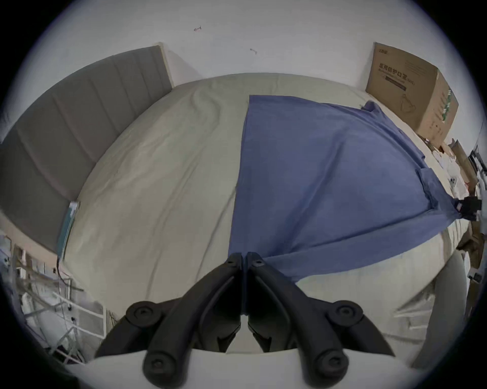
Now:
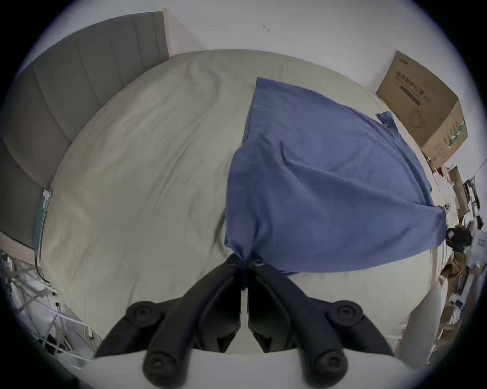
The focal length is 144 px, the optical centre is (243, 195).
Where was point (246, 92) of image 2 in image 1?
[243, 112]
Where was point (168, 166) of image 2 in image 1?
[188, 175]
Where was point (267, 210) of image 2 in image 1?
[268, 196]
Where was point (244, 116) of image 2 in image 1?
[243, 132]
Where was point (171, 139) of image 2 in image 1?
[187, 156]
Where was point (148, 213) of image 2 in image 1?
[174, 210]
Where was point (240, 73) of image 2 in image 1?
[236, 97]
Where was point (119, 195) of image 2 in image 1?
[148, 201]
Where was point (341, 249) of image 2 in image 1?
[338, 219]
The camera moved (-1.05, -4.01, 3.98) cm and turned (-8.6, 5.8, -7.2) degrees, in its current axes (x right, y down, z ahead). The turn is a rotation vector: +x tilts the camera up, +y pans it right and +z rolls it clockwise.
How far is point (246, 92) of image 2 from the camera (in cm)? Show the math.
In image 1: (243, 112)
Lens distortion: too large to triangulate
Depth by eye ≈ 26.6 cm
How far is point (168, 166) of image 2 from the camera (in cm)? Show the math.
In image 1: (188, 175)
Lens distortion: too large to triangulate
Depth by eye ≈ 16.8 cm
